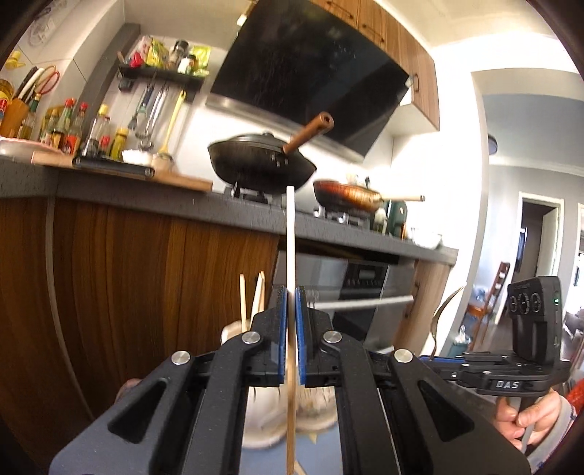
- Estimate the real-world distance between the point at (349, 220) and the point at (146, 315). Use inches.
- Roughly 30.2 inches in a straight line.
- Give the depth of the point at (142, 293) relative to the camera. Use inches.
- It's about 13.3 inches away.
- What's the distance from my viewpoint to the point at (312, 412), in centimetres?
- Somewhere near 21.0 centimetres.
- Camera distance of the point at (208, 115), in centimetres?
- Roughly 82.3 centimetres from the viewpoint.
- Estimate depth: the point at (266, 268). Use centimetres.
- Roughly 45.2 centimetres from the viewpoint.
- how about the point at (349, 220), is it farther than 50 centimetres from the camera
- Yes
